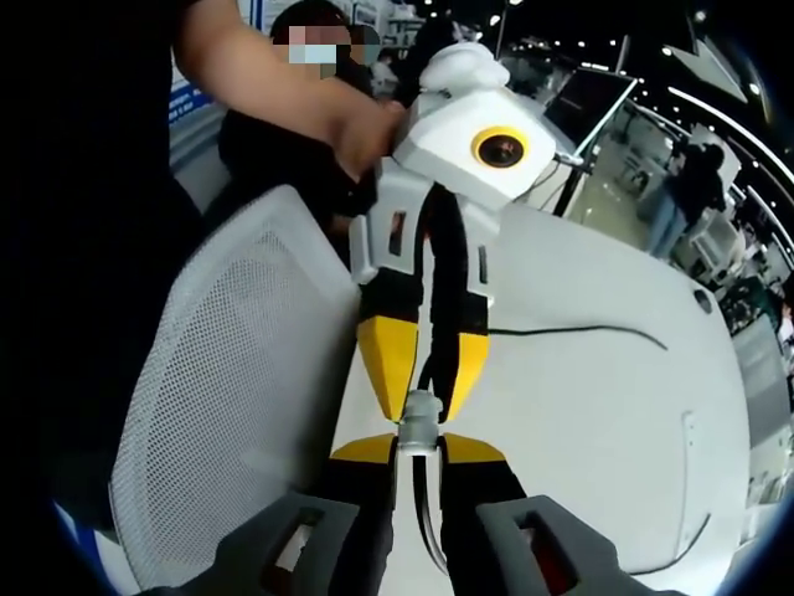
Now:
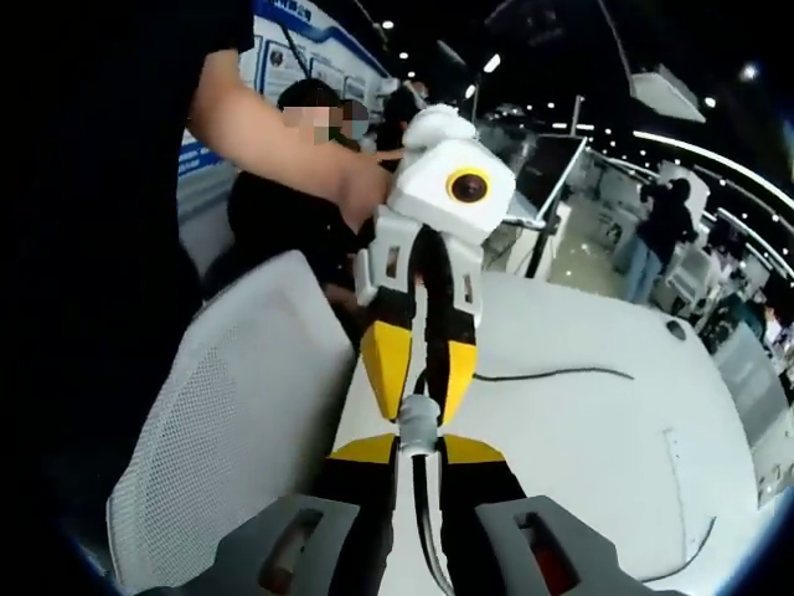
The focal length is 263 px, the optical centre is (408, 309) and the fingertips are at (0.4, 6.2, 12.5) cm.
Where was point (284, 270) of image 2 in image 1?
[274, 210]
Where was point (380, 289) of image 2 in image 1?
[381, 271]
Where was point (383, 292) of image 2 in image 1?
[385, 273]
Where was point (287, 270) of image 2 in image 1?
[277, 209]
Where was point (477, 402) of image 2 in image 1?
[498, 361]
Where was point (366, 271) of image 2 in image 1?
[364, 245]
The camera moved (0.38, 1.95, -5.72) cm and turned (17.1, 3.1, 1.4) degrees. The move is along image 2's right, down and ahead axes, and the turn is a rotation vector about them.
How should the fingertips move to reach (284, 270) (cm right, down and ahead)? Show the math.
Same point in image 1: (274, 210)
Lens distortion: too large to triangulate
Depth by eye ≈ 29.2 cm
Right of the camera ≈ -15.1 cm
Down from the camera ≈ -4.7 cm
From the fingertips = (right, down, depth) − fingertips = (-15.1, -4.7, 29.2) − (0.4, 6.2, 12.5) = (-15.5, -10.9, 16.7) cm
Would closing now pinch that exact spot? no
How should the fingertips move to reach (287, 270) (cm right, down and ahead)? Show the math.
Same point in image 1: (277, 209)
Lens distortion: too large to triangulate
Depth by eye ≈ 29.6 cm
Right of the camera ≈ -14.9 cm
Down from the camera ≈ -4.8 cm
From the fingertips = (right, down, depth) − fingertips = (-14.9, -4.8, 29.6) − (0.4, 6.2, 12.5) = (-15.3, -11.0, 17.1) cm
Would closing now pinch that exact spot? no
